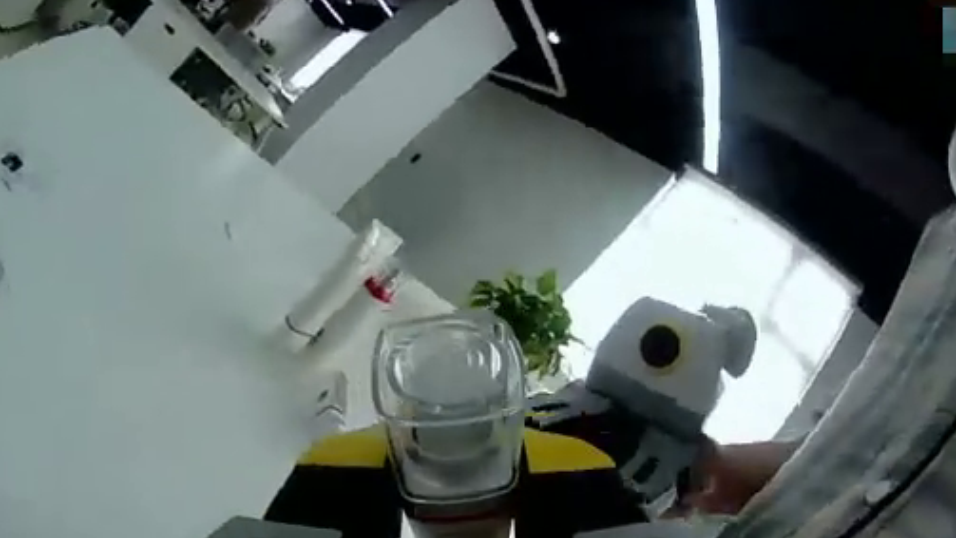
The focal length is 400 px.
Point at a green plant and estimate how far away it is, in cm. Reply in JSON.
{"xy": [533, 308], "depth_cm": 117.0}
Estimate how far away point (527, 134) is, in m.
3.434
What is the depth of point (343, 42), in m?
4.997
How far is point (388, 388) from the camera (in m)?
0.081
